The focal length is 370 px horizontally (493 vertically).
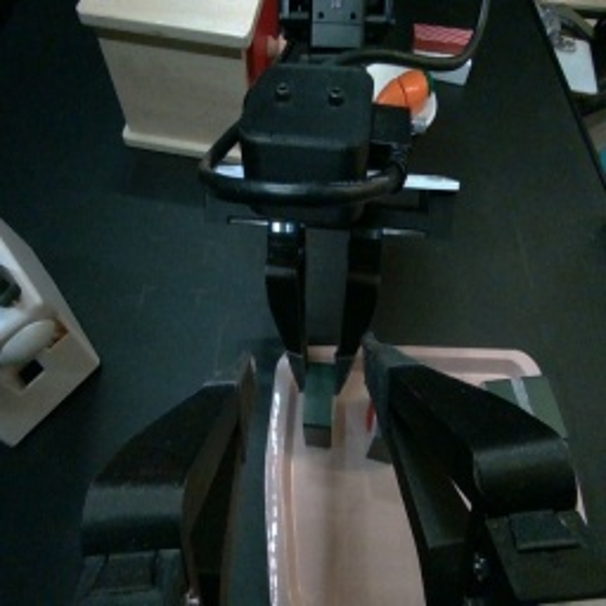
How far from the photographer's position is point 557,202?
362 millimetres

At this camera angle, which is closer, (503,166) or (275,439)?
(275,439)

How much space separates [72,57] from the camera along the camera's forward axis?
0.436 m

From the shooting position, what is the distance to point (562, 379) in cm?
29.2

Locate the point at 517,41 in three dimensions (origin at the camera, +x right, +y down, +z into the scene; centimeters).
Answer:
(26.7, -24.9, 46.0)

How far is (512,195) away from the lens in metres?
0.364

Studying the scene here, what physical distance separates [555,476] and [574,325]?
11.65 inches

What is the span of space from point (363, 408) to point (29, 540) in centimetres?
23.6

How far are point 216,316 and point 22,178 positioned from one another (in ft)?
0.773

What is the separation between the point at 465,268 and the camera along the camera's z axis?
0.329m

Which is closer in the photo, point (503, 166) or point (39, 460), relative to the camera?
point (39, 460)

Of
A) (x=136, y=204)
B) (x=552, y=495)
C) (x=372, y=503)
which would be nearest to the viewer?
(x=552, y=495)

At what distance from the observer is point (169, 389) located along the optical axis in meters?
0.284

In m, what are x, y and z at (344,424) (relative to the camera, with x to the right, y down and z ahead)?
(0.029, 0.065, 0.271)

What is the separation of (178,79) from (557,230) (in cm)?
36.7

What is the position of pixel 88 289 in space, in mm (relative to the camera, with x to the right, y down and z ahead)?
(-185, -10, 316)

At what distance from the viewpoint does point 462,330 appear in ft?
1.005

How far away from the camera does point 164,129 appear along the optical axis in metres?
0.373

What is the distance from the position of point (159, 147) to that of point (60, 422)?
0.715ft

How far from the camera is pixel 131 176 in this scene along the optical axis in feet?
1.207

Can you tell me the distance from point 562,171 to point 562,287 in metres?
0.113

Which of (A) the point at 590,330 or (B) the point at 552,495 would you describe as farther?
(A) the point at 590,330

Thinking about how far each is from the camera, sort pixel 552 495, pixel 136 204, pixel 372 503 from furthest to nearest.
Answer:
pixel 136 204 > pixel 372 503 > pixel 552 495
